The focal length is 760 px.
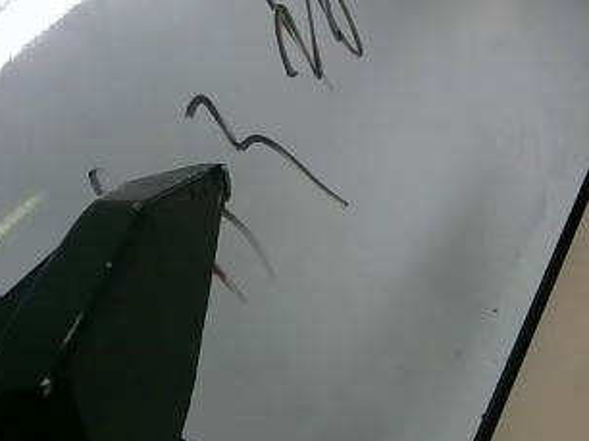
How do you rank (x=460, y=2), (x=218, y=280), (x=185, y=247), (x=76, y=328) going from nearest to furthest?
(x=76, y=328), (x=185, y=247), (x=218, y=280), (x=460, y=2)

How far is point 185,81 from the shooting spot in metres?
0.151

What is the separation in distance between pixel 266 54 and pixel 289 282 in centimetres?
4.8

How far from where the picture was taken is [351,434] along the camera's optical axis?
0.156 metres

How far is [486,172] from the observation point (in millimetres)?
187

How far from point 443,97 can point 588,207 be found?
0.205 feet

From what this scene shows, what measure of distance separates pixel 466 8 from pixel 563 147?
4.7 cm

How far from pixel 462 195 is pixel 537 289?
31 millimetres

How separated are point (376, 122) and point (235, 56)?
36mm

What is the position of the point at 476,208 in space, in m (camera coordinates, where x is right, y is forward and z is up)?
(0.044, 0.183, 0.003)

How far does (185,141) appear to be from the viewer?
0.149 meters

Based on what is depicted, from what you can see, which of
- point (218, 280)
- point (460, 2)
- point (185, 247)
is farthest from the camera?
point (460, 2)

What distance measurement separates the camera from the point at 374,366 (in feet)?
0.529

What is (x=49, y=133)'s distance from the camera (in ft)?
0.451

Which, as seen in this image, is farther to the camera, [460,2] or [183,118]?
[460,2]

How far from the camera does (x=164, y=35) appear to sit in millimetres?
151

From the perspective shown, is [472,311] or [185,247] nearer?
[185,247]

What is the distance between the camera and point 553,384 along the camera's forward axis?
188mm

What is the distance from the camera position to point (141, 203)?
0.083 m

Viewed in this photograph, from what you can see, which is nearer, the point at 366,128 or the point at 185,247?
the point at 185,247

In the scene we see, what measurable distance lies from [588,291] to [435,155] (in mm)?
61

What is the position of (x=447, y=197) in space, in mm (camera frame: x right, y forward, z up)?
(36, 179, 5)

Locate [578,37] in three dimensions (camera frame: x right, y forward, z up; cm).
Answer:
(8.4, 21.5, 5.4)
